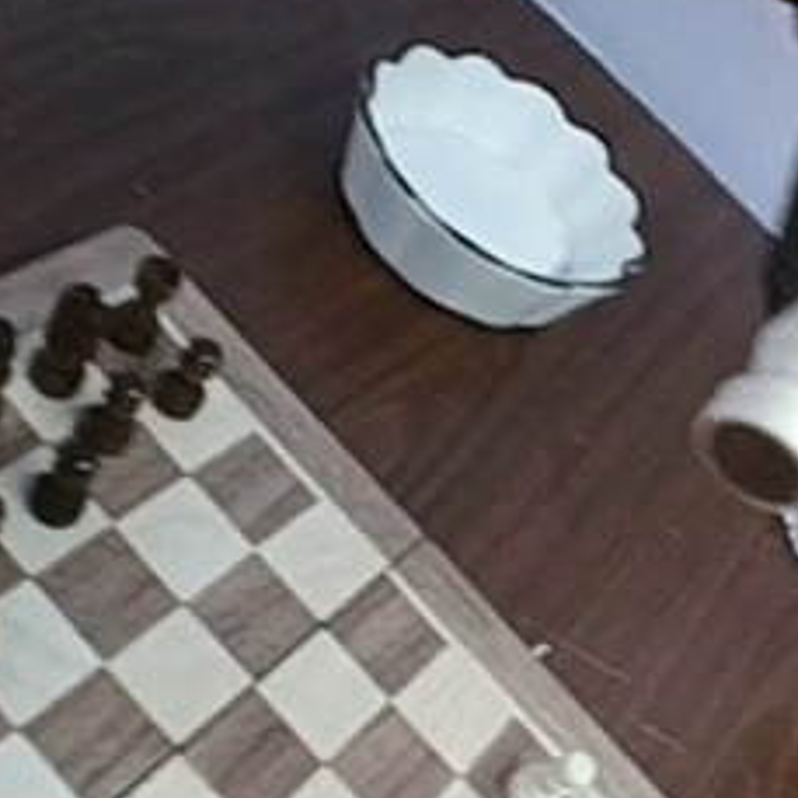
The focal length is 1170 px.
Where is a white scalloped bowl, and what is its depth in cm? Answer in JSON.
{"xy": [489, 200], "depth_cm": 52.5}
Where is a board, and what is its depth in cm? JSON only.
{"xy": [242, 705], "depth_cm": 30.1}
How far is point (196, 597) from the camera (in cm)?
31.3
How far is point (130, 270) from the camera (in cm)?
36.9
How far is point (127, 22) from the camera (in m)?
0.48
